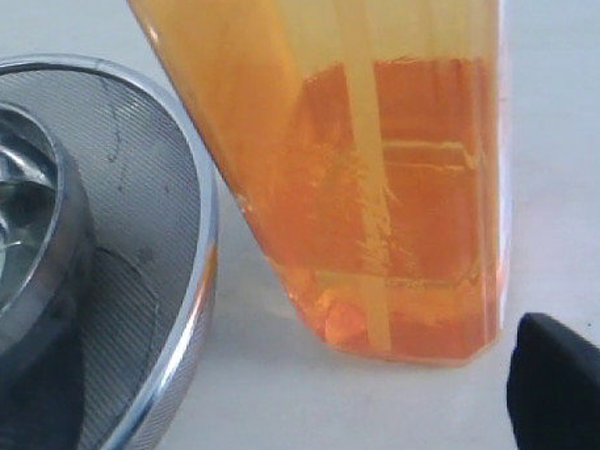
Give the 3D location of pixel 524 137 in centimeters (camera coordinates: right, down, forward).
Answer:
(10.3, -4.0, 29.6)

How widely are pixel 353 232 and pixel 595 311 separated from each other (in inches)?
4.36

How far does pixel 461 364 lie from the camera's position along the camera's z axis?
3.88 inches

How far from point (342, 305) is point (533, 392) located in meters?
0.123

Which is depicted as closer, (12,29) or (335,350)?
(335,350)

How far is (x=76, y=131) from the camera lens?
10.90 inches

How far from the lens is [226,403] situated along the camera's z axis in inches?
10.14

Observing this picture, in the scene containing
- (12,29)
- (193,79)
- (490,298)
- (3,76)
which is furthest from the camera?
(12,29)

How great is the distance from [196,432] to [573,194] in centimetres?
18.0

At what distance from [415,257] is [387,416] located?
7.6cm

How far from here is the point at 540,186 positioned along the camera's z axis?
0.279 metres

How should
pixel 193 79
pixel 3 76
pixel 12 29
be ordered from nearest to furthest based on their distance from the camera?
1. pixel 193 79
2. pixel 3 76
3. pixel 12 29

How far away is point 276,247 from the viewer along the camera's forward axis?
0.652 ft

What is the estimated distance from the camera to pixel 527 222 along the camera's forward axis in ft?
0.890

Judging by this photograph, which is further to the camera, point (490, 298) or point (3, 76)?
point (3, 76)

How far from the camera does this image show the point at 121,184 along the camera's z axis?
0.903ft

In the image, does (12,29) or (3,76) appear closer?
(3,76)

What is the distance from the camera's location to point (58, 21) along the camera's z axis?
442mm

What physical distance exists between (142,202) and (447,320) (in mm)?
130

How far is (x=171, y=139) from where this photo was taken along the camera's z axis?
0.245 metres

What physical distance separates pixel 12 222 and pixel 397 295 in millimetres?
176

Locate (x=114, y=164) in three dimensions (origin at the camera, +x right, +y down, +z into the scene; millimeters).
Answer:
(-79, -26, 275)

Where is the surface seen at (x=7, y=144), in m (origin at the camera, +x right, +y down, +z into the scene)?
(-0.126, -0.035, 0.278)
